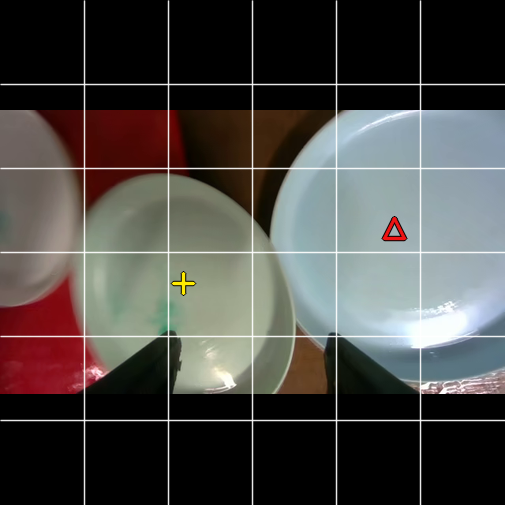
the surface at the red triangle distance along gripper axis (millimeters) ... 94
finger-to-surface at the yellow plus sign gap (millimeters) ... 127
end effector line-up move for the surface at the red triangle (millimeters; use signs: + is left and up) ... -98, 13
